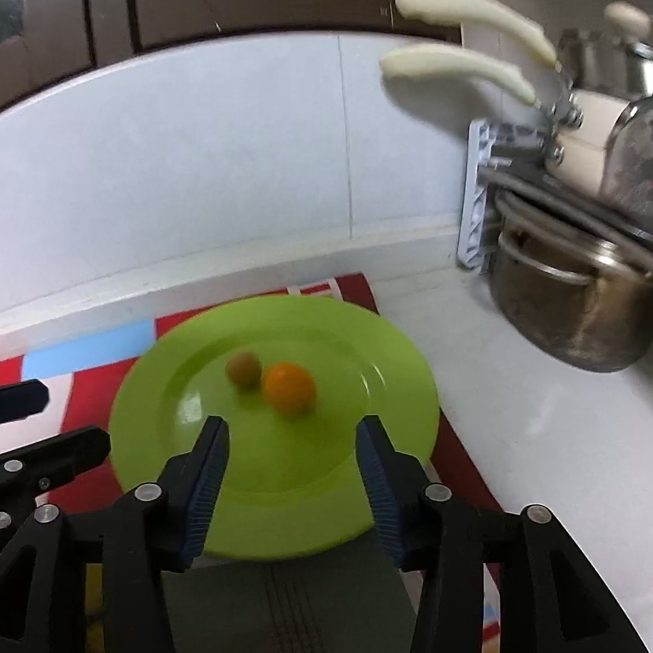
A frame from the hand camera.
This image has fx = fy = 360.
Q1. Express, in the camera's frame, the shift needed to bring the orange near 288,386 to the location of the green plate near 291,495: left/right, up/down, forward/back. Answer in cm. Roughly is fine.
A1. 0 right, 6 down, 4 back

Q2. Is the measured width of the orange near 288,386 above 2 cm? Write 1 for yes and 0 for no.
A2. 1

